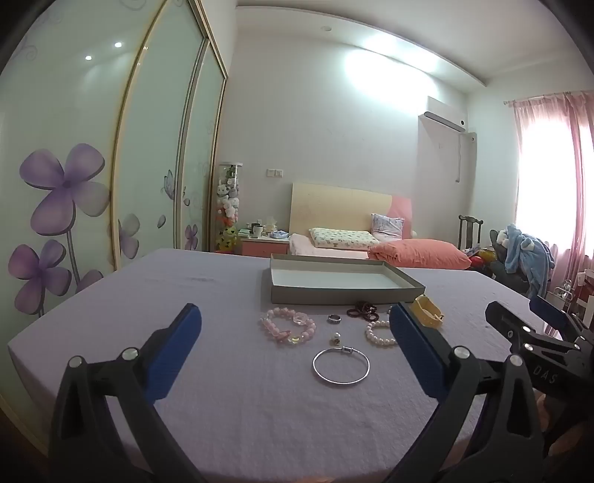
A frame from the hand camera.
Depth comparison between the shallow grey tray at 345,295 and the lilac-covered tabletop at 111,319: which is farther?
The shallow grey tray lies farther out.
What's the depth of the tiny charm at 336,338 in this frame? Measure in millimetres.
It's roughly 297 millimetres from the lens.
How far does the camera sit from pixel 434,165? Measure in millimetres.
Close to 2547 millimetres.
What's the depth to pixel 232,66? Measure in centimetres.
It's roughly 207.1 centimetres from the lens.
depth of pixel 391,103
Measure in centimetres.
233.0 centimetres, roughly.
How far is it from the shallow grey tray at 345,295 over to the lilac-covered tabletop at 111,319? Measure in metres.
0.410 metres or so.
